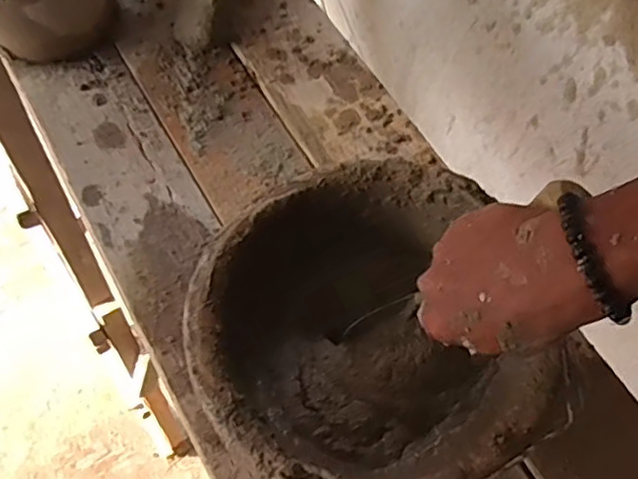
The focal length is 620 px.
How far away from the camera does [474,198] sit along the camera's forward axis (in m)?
0.456

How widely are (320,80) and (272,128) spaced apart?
3.16 inches

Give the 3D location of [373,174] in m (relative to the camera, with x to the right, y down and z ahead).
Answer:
(0.043, -0.049, 0.479)

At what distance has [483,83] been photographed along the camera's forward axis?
1.042 meters

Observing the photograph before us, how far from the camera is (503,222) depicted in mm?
324

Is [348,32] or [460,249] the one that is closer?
[460,249]

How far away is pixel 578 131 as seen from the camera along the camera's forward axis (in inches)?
35.28

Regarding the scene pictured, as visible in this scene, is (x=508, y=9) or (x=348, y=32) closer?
(x=508, y=9)

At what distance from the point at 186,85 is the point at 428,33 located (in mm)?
545

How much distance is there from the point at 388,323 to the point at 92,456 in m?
2.322

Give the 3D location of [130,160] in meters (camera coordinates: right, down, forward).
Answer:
(-0.198, -0.083, 0.676)

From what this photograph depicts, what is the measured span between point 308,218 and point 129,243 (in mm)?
185

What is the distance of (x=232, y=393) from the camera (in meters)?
0.403

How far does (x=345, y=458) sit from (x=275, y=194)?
198mm

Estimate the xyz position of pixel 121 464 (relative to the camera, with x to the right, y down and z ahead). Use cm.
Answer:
(-77.4, 88.7, 245.3)

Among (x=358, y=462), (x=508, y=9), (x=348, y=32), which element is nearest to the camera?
(x=358, y=462)

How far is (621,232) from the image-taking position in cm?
27.4

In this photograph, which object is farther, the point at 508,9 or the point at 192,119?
the point at 508,9

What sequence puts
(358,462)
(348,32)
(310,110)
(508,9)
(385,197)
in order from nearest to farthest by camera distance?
1. (358,462)
2. (385,197)
3. (310,110)
4. (508,9)
5. (348,32)

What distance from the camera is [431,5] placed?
105.9 cm

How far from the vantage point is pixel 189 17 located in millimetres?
702

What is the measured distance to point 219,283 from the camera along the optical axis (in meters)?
0.444

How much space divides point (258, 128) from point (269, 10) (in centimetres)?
16.5
